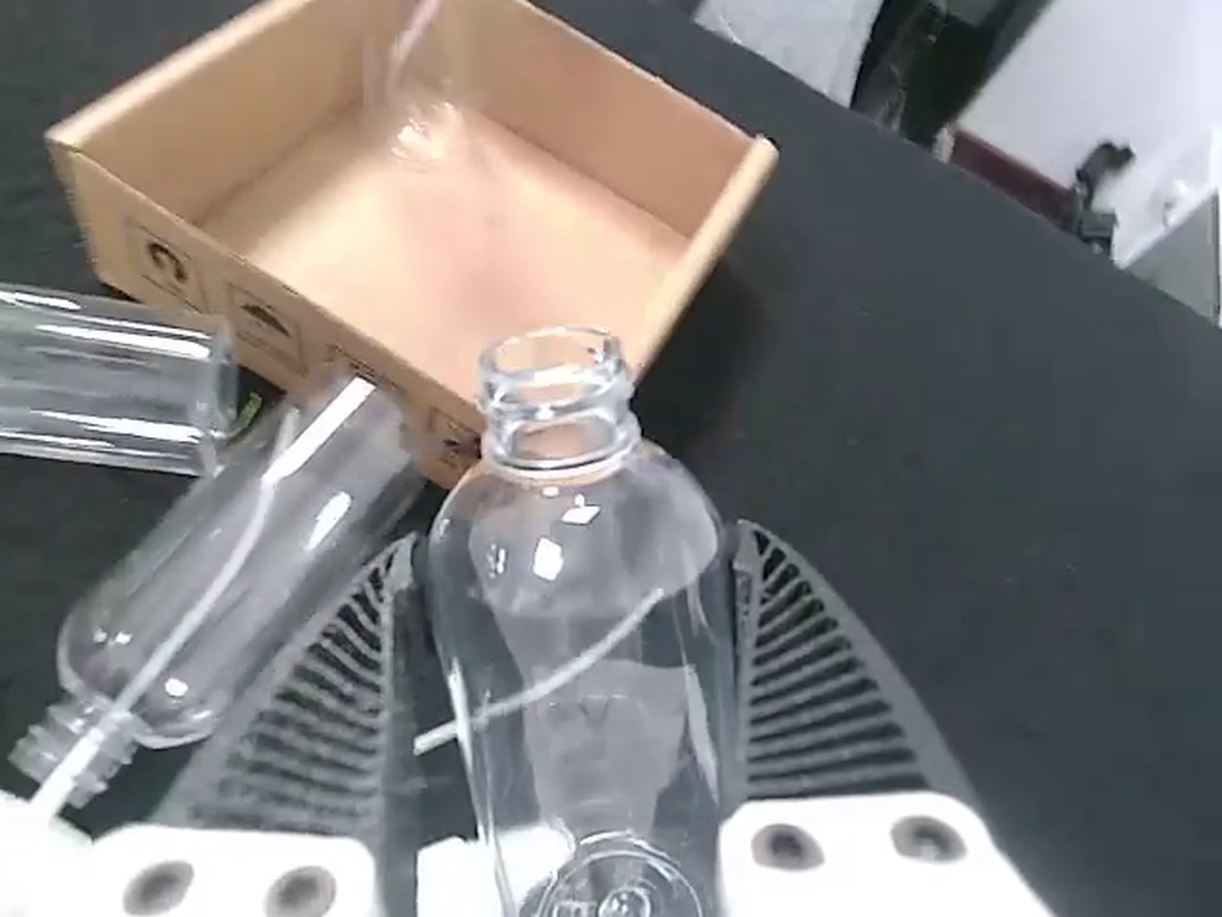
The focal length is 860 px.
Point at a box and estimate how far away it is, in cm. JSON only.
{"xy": [226, 180], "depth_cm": 28.1}
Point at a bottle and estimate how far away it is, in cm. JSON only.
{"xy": [264, 543], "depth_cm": 20.4}
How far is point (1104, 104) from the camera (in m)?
1.61
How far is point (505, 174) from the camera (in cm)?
33.5
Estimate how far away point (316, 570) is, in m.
0.21
